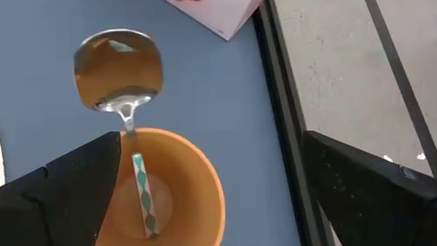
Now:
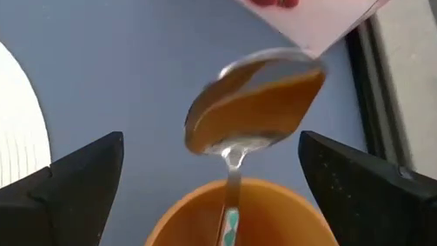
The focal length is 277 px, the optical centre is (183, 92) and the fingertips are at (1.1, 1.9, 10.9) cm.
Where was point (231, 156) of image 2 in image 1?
[124, 110]
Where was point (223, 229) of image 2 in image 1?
[134, 169]
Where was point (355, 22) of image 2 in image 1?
[247, 7]
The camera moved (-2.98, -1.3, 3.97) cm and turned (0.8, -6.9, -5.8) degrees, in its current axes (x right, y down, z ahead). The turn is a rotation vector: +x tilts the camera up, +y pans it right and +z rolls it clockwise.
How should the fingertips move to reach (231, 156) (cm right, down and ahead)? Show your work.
Match in image 1: (124, 110)
Lens distortion: small
With the camera's turn undone = (124, 110) rotated by (-0.8, 6.9, 5.8) degrees = (156, 109)
Parallax in x = 156 - 231 = -75 px
Pixels from centre = 156 - 183 = -27 px
Depth = (focal length * move right - pixels from centre * move ahead) / parallax = (277 * (-2.98) - (-27) * 3.97) / (-75) = (-825.46 - (-107.19)) / (-75) = -718.27 / (-75) = 9.6 cm
Right of the camera = (x - centre x) * depth / focal length = (231 - 183) * 9.6 / 277 = 1.7 cm
Down from the camera = (y - centre y) * depth / focal length = (156 - 92) * 9.6 / 277 = 2.2 cm
Offset = (right, down, depth) - fingertips = (1.7, 2.2, 9.6) - (1.1, 1.9, 10.9) = (0.6, 0.3, -1.3) cm
Between the fingers? yes
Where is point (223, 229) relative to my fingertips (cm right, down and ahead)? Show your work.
Match in image 1: (134, 169)
Lens distortion: small
With the camera's turn undone = (134, 169) rotated by (-0.8, 6.9, 5.8) degrees = (160, 168)
Parallax in x = 160 - 223 = -63 px
Pixels from centre = 160 - 183 = -23 px
Depth = (focal length * move right - pixels from centre * move ahead) / parallax = (277 * (-2.98) - (-23) * 3.97) / (-63) = (-825.46 - (-91.31)) / (-63) = -734.15 / (-63) = 11.7 cm
Right of the camera = (x - centre x) * depth / focal length = (223 - 183) * 11.7 / 277 = 1.7 cm
Down from the camera = (y - centre y) * depth / focal length = (229 - 92) * 11.7 / 277 = 5.8 cm
Offset = (right, down, depth) - fingertips = (1.7, 5.8, 11.7) - (1.1, 1.9, 10.9) = (0.6, 3.9, 0.8) cm
Between the fingers? no
